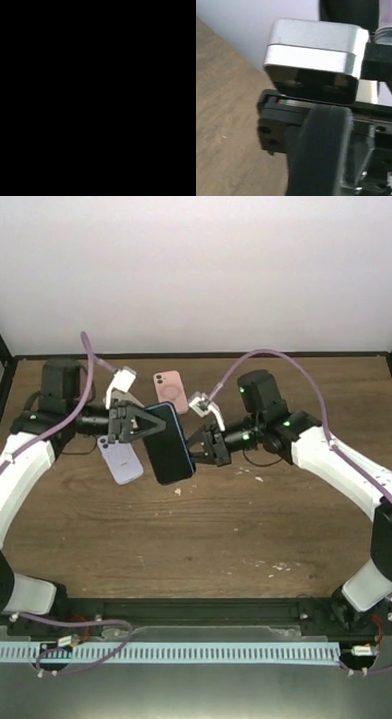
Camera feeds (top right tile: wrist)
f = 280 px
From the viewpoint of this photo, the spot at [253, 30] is 79 cm away.
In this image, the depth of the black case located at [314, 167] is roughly 7 cm.
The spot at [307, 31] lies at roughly 12 cm from the camera.
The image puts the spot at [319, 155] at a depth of 8 cm.
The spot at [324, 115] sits 9 cm from the camera.
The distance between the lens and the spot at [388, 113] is 17 cm.
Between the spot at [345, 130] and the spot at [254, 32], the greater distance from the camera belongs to the spot at [254, 32].
